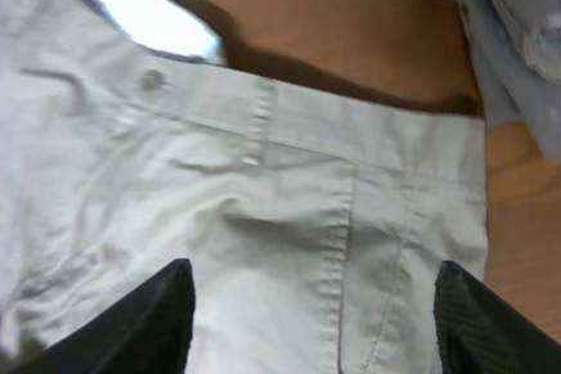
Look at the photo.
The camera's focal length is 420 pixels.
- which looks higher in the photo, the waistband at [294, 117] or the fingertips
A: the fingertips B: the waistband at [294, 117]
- B
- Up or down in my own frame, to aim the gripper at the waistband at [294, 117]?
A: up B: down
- B
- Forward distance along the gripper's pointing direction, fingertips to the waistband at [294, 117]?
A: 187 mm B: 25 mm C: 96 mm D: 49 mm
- A
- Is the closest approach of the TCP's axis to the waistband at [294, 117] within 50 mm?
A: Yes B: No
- A
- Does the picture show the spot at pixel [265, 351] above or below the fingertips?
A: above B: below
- B
